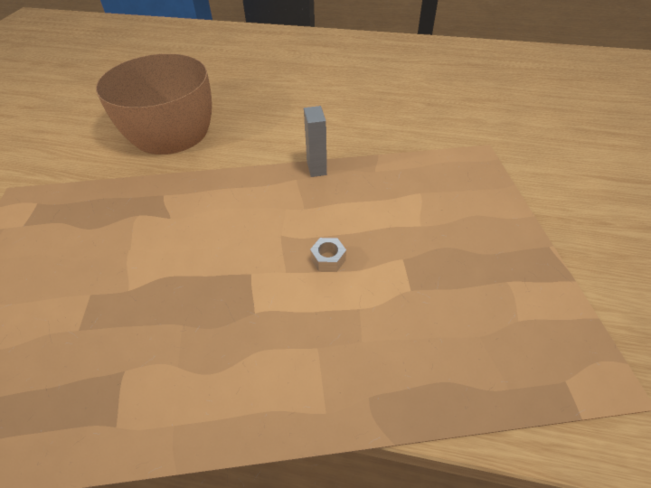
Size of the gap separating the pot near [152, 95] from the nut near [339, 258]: 24.6 cm
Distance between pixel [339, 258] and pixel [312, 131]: 15.7 cm
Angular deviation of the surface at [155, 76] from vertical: 6°
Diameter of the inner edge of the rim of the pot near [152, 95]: 13.7 cm
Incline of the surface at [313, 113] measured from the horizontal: 0°
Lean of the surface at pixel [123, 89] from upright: 7°
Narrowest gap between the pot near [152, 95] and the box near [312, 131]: 14.3 cm
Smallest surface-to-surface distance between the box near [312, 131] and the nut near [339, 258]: 11.8 cm
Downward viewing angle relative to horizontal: 49°
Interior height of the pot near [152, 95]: 7.9 cm
